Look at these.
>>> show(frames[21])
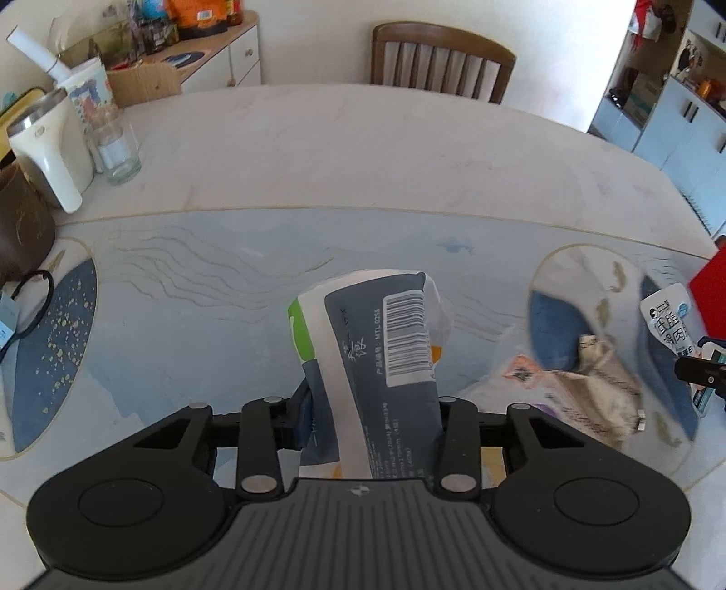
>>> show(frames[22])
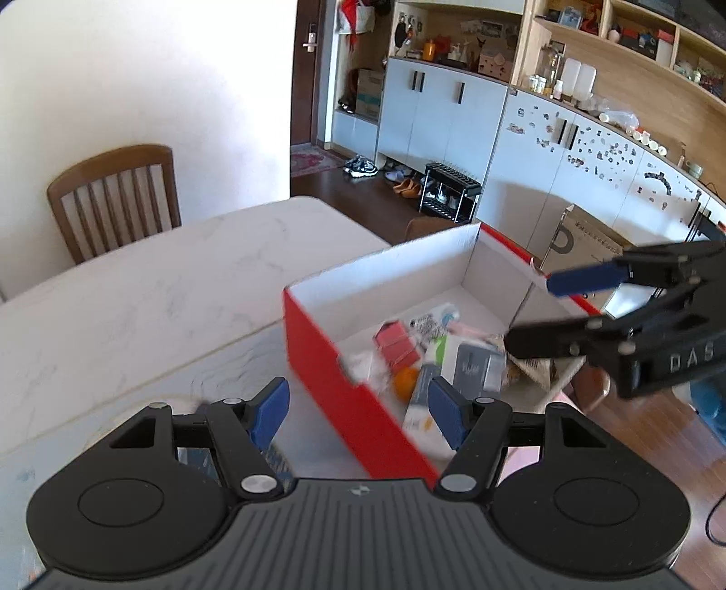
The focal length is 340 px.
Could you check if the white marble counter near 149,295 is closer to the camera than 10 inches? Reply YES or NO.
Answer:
NO.
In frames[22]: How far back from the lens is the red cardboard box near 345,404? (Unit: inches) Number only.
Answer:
10.5
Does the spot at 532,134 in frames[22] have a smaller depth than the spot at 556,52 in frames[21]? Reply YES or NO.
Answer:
NO.
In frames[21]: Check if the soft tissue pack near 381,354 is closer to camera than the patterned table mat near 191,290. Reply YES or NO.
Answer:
YES.
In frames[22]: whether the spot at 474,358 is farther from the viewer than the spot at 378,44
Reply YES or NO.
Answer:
NO.
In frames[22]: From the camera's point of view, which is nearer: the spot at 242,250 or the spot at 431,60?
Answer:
spot at 242,250
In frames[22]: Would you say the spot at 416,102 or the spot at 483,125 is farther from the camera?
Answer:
spot at 416,102
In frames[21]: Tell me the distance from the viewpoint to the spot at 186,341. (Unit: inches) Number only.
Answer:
8.5
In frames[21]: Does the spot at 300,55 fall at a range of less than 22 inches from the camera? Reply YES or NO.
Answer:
NO.
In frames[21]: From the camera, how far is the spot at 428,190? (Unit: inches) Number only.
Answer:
12.6
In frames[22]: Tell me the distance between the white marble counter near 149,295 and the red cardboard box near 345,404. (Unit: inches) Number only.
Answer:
12.9
